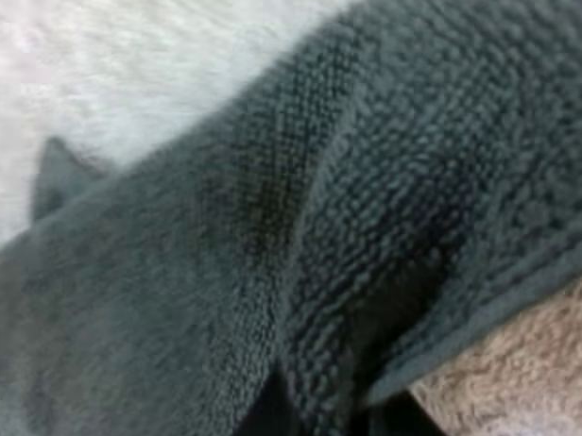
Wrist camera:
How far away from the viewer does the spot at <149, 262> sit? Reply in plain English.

The spot at <149, 262> lies at roughly 162 millimetres from the camera.

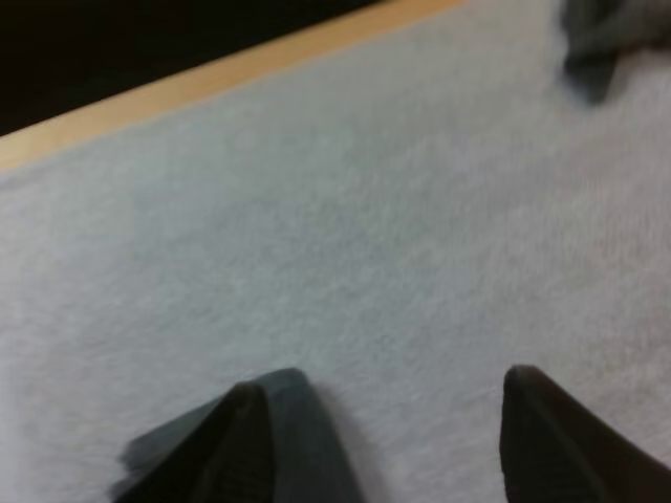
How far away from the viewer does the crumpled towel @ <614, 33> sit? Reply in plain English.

The crumpled towel @ <614, 33> lies at roughly 552 millimetres from the camera.

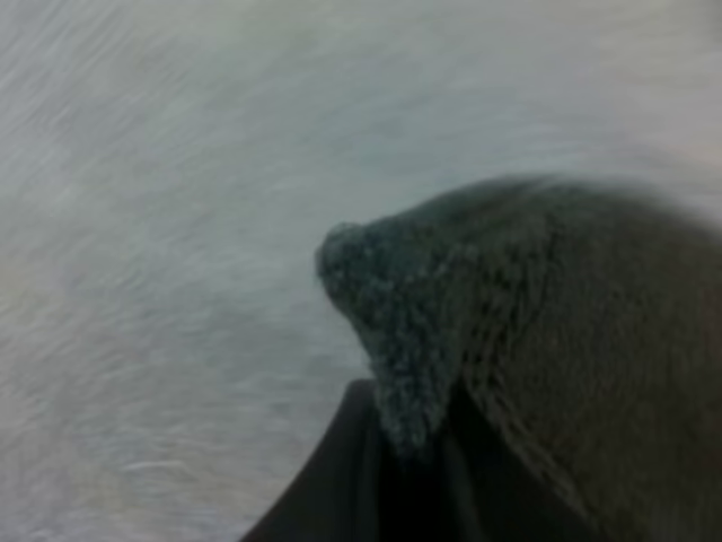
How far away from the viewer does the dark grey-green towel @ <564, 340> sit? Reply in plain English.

The dark grey-green towel @ <564, 340> lies at roughly 278 millimetres from the camera.

